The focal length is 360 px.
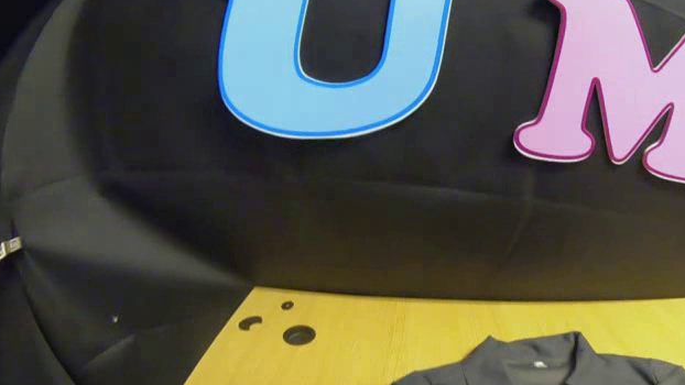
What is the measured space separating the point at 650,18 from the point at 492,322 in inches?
24.59

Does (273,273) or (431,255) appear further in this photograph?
(273,273)

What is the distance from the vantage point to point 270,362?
47.4 cm

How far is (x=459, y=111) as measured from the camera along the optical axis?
0.428 m

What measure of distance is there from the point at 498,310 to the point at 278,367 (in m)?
0.403

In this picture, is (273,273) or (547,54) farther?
(273,273)

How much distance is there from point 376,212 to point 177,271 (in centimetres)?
43.3

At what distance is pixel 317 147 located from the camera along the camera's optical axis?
1.596 ft

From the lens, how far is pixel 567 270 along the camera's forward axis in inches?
19.73

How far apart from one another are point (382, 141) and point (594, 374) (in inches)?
19.10

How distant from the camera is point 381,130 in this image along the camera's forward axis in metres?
0.459

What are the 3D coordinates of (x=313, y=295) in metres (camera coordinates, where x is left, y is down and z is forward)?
(0.064, 0.218, 0.657)

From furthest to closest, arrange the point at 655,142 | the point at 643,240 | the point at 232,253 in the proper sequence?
the point at 232,253
the point at 643,240
the point at 655,142

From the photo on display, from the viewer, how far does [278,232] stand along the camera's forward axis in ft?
1.908

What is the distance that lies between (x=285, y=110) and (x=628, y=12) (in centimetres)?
48.5

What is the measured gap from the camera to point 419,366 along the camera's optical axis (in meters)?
0.442

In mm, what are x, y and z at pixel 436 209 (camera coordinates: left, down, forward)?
(-136, 28, 498)

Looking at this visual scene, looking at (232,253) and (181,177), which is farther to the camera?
(232,253)

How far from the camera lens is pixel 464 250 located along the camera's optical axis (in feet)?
1.739

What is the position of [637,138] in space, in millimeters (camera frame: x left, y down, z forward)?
(-397, -111, 365)

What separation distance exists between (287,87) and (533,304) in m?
0.595

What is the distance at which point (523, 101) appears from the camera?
1.313 feet

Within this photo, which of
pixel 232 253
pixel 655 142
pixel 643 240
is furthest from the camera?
pixel 232 253
